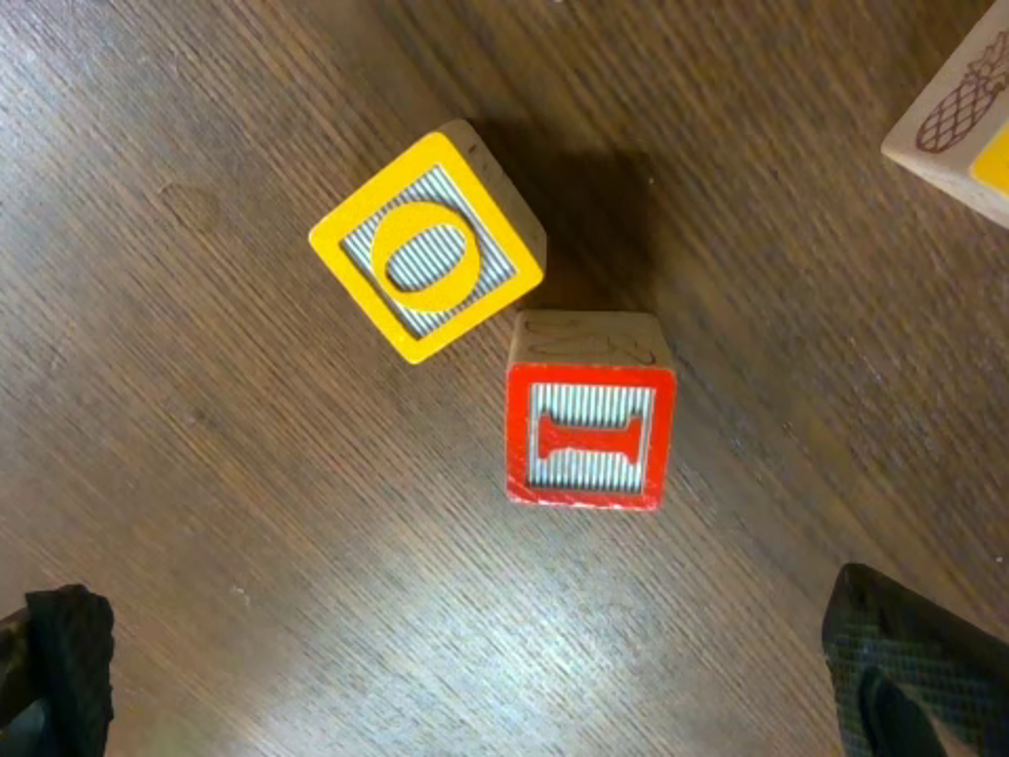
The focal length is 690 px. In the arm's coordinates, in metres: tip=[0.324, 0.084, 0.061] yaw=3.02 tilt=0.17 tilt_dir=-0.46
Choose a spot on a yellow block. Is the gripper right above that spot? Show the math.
Yellow block: at (452, 196)
Where the gripper would land: (490, 406)
Error right in the image ≈ -0.005 m
Error up in the image ≈ 0.053 m
Image right, in the arm's axes = (cos(yaw), sin(yaw)) = (cos(3.02), sin(3.02)) = (-0.993, 0.121)
Image up, in the arm's axes = (-sin(yaw), cos(yaw)) = (-0.121, -0.993)
Move = error right × image right + error up × image up = -0.005 × (-0.993, 0.121) + 0.053 × (-0.121, -0.993) = (-0.001, -0.053) m
Target = tip + move = (0.324, 0.084) + (-0.001, -0.053) = (0.323, 0.031) m
Length of the move = √((-0.001)² + (-0.053)²) = 0.053 m
Lined up (within 0.02 m)? 0.053 ≥ 0.02, so no
